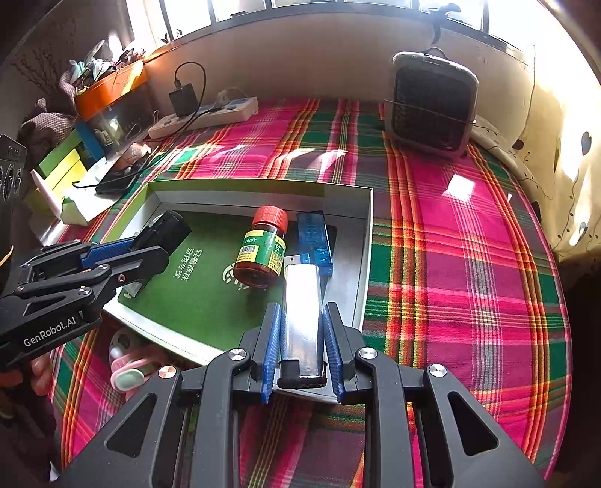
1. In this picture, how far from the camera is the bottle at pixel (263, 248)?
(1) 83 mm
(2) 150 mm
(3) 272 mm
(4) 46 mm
(2) 150 mm
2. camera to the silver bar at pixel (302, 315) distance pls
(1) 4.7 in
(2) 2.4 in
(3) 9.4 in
(1) 4.7 in
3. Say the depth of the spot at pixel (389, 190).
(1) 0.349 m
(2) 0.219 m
(2) 0.219 m
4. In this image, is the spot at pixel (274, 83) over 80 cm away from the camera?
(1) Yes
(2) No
(2) No
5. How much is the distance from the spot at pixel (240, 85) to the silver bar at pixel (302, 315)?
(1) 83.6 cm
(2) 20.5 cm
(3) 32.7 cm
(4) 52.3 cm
(4) 52.3 cm
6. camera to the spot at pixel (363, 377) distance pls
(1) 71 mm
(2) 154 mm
(1) 71 mm
